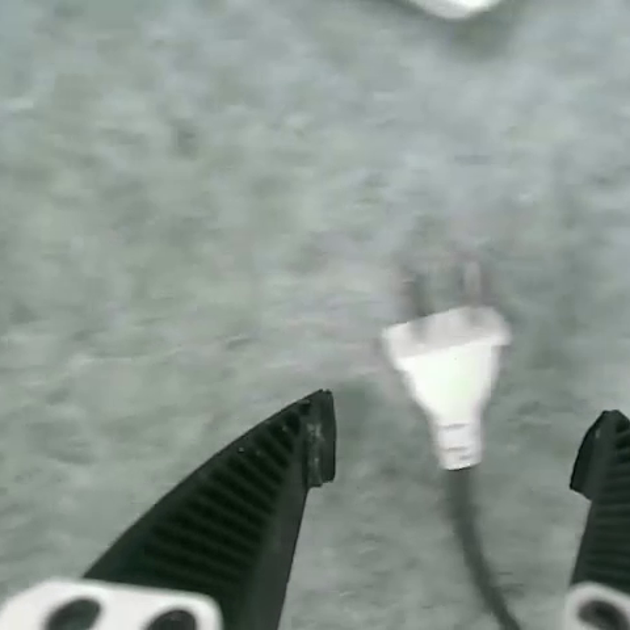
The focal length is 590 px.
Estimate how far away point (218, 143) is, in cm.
11.4
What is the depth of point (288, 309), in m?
0.130
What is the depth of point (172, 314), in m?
0.129
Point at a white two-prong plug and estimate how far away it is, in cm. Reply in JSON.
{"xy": [445, 353], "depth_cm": 13.5}
